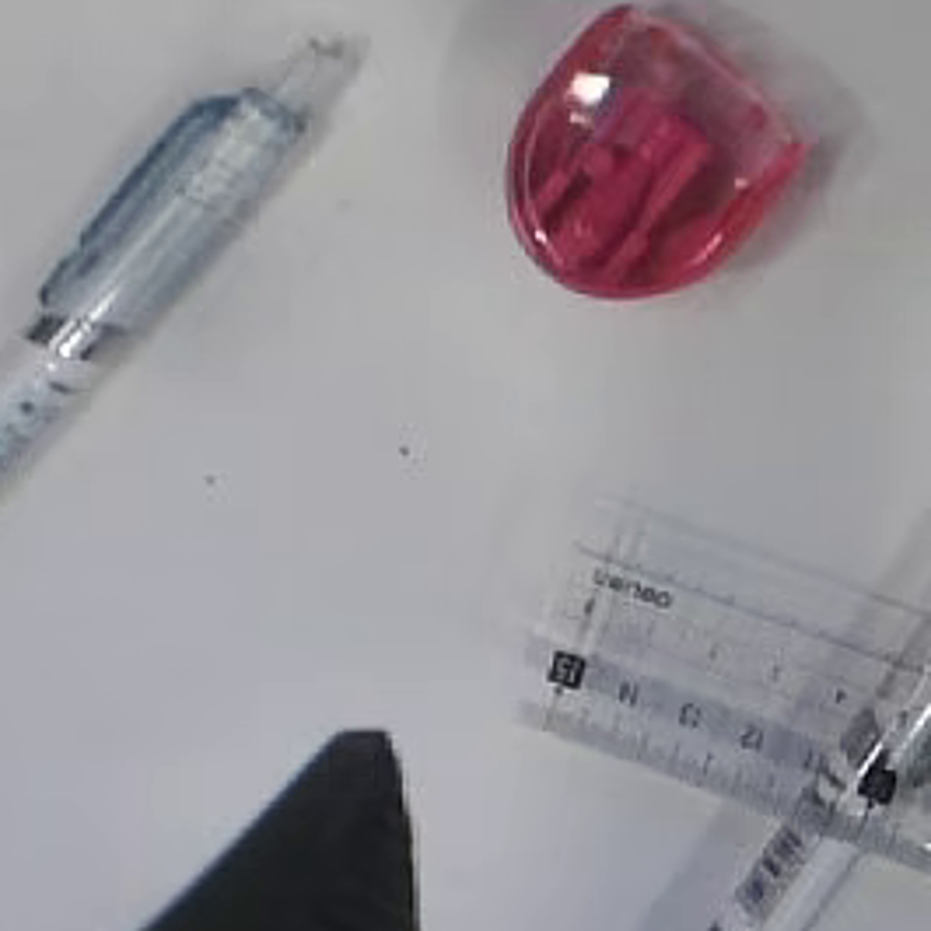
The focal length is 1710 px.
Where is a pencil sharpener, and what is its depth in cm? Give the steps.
Position in the image: (656, 155)
Endpoints: (547, 267), (731, 60)
Size in pixels = √((731 − 547)² + (267 − 60)²) = 277 px
Actual size ≈ 4.0 cm
Distance from the camera = focal length × actual size ÷ size in pixels = 1710 × 4.0 ÷ 277 = 24.7 cm
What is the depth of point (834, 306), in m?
0.262
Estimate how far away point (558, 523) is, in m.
0.269
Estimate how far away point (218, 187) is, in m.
0.260
